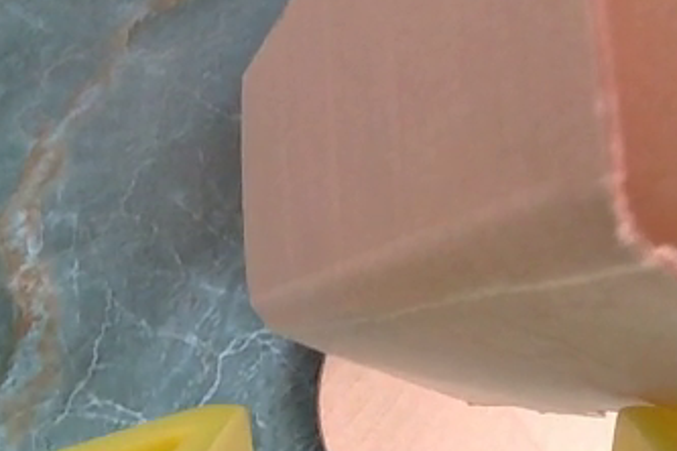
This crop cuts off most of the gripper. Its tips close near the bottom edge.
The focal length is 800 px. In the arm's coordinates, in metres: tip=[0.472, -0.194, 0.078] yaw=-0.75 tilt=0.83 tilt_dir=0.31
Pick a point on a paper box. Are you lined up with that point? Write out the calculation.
Paper box: at (452, 165)
Where the gripper would land if it went straight down: (278, 409)
Gap right in the image: about -0.012 m (measured parallel to the ground, though from here the point appears right of the landing spot)
Gap up in the image: about 0.026 m
Image right, in the arm's axes = (cos(yaw), sin(yaw)) = (cos(-0.75), sin(-0.75)) = (0.732, -0.682)
Image up, in the arm's axes = (-sin(yaw), cos(yaw)) = (0.682, 0.732)
Move = gap right * image right + gap up * image up = -0.012 * (0.732, -0.682) + 0.026 * (0.682, 0.732) = (0.009, 0.027) m
Goal = tip + move = (0.472, -0.194) + (0.009, 0.027) = (0.481, -0.167) m
Length of the move = sqrt(0.009^2 + 0.027^2) = 0.028 m
Lined up (within 0.02 m)? 0.028 >= 0.02, so no
